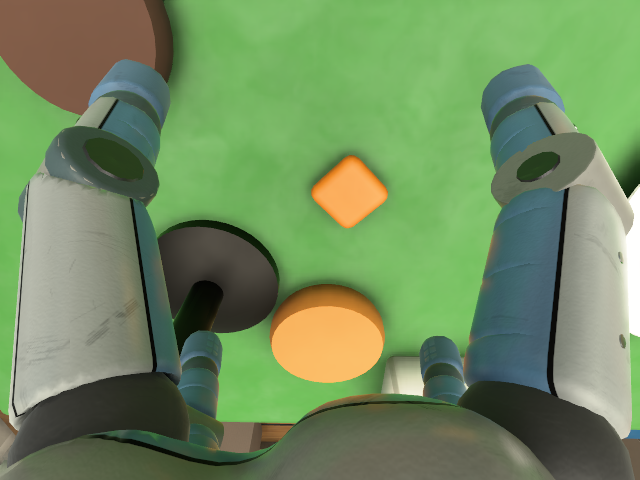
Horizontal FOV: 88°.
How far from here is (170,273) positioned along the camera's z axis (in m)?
0.281

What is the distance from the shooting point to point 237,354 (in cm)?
36.2

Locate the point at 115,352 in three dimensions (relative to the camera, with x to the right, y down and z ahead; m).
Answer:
(-0.030, 0.016, 0.049)

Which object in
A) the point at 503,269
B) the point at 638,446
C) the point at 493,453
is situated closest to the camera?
the point at 493,453

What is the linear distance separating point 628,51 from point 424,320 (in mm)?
250

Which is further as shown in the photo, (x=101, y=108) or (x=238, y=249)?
(x=238, y=249)

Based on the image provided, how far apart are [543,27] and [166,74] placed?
0.764 ft

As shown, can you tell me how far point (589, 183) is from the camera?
0.211 feet

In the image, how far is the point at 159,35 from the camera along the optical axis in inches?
7.44

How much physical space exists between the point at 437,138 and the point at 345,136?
66mm

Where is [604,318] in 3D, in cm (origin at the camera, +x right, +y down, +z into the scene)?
(4.3, 1.2, 5.0)

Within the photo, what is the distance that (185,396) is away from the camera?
14.1cm

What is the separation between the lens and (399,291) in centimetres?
31.3

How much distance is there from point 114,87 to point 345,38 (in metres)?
0.155

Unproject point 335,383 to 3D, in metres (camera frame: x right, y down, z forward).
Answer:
(0.018, 0.166, 0.386)

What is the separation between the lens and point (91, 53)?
19.1 centimetres

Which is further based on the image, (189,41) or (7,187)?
(7,187)

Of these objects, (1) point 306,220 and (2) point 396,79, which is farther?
(1) point 306,220

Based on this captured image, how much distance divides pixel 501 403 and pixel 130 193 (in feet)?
0.255

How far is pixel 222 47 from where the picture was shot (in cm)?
21.1

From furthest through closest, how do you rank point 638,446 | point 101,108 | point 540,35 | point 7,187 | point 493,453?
point 638,446 → point 7,187 → point 540,35 → point 101,108 → point 493,453

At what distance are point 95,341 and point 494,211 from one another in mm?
282

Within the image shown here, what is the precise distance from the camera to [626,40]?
0.206 m
